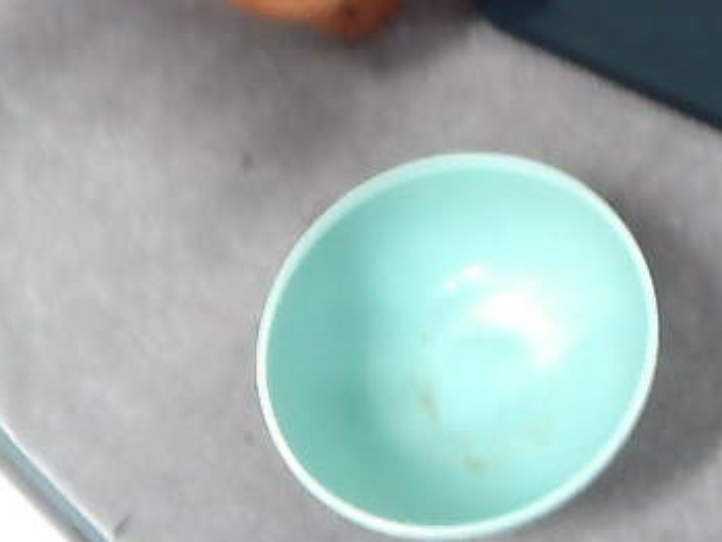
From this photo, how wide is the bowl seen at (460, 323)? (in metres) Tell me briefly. Measured across, the bowl seen at (460, 323) comes to 0.124 m.
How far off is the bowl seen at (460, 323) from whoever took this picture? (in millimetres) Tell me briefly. The bowl seen at (460, 323) has a depth from the camera of 335 mm.
